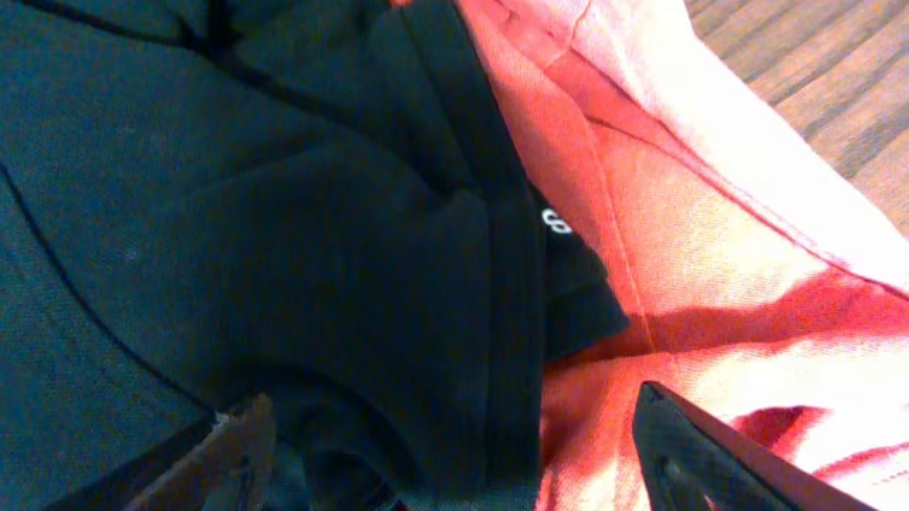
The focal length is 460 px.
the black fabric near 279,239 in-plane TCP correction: 1.5 inches to the left, 1.3 inches up
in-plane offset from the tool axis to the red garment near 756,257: 3.3 inches to the right, 0.7 inches up
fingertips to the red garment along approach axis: 1.7 inches
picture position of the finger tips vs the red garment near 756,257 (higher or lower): lower
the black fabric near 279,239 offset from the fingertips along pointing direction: 0.9 inches
